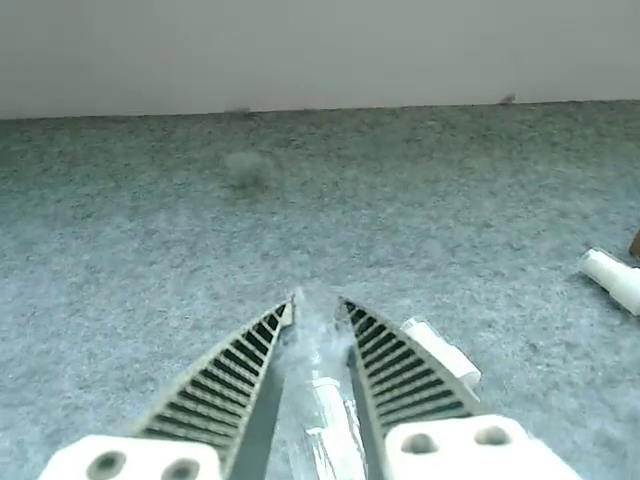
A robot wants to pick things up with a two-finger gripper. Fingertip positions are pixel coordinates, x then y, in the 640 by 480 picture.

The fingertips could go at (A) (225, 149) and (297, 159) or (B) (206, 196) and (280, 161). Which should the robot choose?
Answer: B

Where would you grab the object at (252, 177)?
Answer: [[215, 180], [275, 174]]

